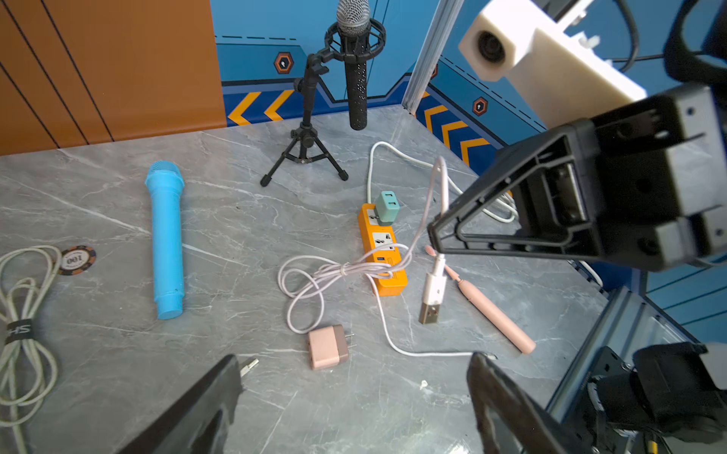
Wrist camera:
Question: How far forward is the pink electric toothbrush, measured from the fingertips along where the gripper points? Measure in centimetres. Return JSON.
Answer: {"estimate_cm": 24.6}

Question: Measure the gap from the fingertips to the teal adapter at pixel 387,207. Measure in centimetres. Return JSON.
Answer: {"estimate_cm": 34.0}

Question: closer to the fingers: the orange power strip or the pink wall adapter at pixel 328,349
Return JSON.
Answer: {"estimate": "pink wall adapter"}

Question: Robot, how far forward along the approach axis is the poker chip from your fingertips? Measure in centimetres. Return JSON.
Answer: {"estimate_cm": 20.7}

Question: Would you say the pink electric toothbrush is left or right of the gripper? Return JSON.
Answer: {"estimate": "right"}

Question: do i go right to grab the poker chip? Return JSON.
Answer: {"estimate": false}

